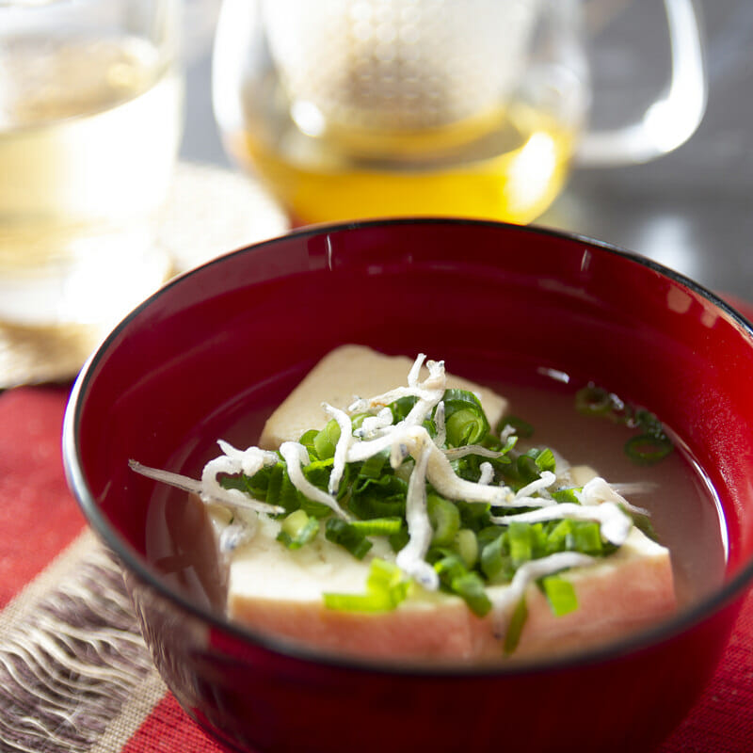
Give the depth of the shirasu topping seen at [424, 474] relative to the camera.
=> 22.3 centimeters.
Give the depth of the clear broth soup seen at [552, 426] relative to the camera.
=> 26.6 centimeters.
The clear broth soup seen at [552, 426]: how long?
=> Roughly 9.2 centimeters.
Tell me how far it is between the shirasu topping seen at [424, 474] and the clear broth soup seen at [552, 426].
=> My estimate is 5.0 centimeters.
